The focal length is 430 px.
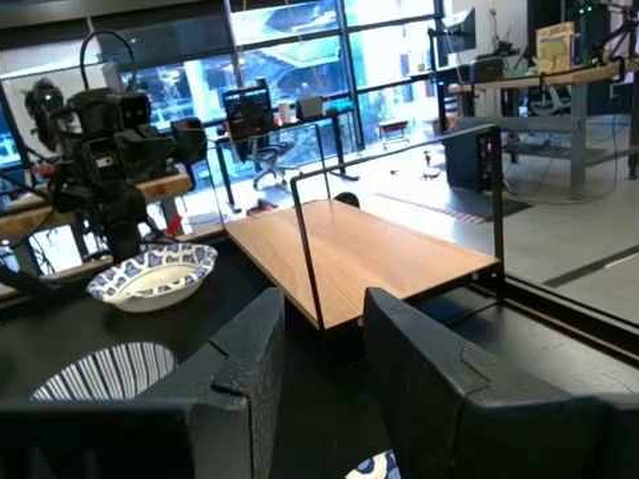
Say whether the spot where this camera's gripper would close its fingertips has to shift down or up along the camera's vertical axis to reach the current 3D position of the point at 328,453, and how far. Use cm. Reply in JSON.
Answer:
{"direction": "down", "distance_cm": 12.5}

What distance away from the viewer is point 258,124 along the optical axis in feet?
11.982

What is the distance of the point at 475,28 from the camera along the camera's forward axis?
407.6cm

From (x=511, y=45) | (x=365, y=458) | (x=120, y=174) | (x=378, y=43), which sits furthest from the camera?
(x=378, y=43)

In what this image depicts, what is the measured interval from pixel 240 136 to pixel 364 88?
163.3cm

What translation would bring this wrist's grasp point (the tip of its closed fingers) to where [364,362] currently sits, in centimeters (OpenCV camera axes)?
(3.5, 8.8, 26.7)

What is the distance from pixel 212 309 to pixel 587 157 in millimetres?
3571

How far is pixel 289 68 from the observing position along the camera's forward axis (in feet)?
14.165

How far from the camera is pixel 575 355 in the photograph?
1.155ft

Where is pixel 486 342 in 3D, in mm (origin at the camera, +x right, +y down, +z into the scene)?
(143, 89, 381)

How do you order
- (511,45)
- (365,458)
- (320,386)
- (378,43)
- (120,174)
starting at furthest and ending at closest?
(378,43) > (511,45) > (120,174) > (320,386) > (365,458)

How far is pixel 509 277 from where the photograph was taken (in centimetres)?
45.9

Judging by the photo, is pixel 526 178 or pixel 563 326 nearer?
pixel 563 326

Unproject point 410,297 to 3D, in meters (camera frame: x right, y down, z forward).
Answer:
(0.080, 0.051, 0.392)

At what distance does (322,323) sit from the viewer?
1.215ft

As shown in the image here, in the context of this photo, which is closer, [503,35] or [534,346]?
[534,346]

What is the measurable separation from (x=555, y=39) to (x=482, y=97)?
0.716m

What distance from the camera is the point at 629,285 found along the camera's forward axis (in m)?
2.025

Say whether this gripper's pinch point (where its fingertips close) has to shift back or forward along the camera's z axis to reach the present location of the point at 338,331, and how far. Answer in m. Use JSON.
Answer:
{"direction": "forward", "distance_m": 0.260}

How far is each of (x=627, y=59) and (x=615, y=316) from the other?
3.500 m

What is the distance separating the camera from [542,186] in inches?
138.53

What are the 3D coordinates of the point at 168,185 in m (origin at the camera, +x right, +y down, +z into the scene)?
(-0.493, -0.176, 1.377)

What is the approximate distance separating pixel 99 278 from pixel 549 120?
3420 millimetres

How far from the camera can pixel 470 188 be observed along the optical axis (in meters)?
3.850

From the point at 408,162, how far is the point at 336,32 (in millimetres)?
1526

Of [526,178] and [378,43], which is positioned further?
[378,43]

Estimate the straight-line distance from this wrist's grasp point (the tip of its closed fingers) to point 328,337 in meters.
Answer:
0.266
